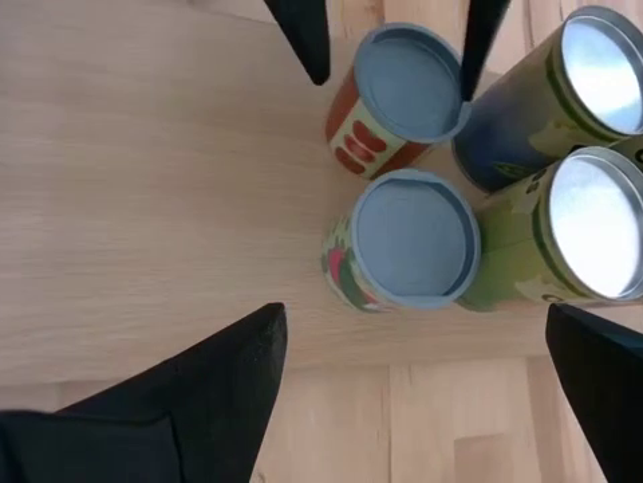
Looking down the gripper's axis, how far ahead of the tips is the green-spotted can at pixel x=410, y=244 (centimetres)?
9.0 centimetres

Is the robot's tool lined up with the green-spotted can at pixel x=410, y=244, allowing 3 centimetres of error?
yes

